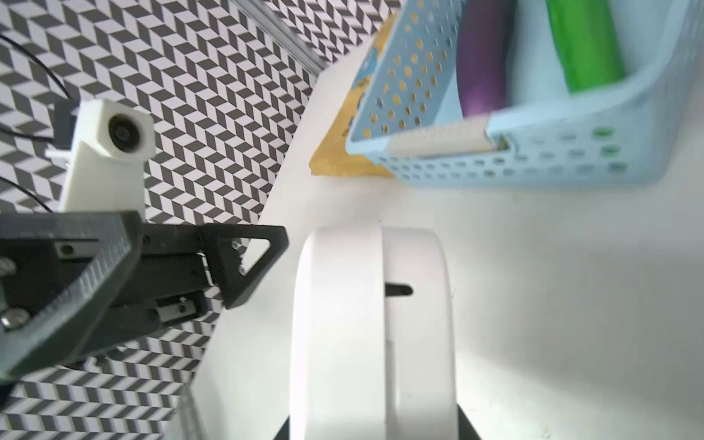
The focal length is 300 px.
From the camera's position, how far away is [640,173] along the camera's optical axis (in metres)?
0.154

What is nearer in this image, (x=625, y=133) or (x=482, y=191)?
(x=625, y=133)

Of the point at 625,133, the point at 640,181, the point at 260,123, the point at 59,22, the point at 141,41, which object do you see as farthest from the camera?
the point at 260,123

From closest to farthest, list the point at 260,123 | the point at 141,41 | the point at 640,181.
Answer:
the point at 640,181 < the point at 141,41 < the point at 260,123

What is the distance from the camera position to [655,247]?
0.475ft

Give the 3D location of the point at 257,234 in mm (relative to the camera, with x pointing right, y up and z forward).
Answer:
(-65, -10, 202)

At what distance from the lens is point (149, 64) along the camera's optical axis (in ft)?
1.760

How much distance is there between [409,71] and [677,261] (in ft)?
0.754

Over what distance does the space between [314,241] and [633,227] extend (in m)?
0.171

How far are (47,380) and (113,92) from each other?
1.524 feet

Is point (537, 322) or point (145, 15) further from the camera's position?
point (145, 15)

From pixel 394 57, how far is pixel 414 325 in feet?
0.871

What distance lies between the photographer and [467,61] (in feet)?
0.812

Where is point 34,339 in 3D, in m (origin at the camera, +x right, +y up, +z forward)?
(-0.126, -0.044, 0.111)

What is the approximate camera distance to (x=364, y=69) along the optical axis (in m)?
0.444

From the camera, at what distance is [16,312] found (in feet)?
0.386

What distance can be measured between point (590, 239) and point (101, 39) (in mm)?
699

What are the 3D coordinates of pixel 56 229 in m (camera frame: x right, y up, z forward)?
(-0.127, -0.004, 0.122)

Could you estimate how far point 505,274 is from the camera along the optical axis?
7.44 inches

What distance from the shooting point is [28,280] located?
124mm

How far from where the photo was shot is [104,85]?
0.499 m

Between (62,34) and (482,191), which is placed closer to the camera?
(482,191)

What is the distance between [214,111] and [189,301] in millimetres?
528
